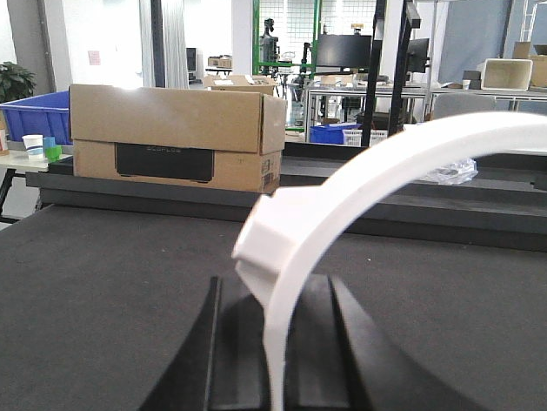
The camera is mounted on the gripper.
Operator: what depth is the white PVC pipe at (x=343, y=196) at
Measure in cm.
Robot: 8.5 cm
Operator: what depth is point (x=10, y=131) at
Measure in cm.
Robot: 165.3 cm
Operator: what depth is point (x=459, y=119) at
Measure in cm.
Robot: 8.9 cm
Operator: what depth is point (x=44, y=370) at
Measure in cm.
Robot: 54.1 cm
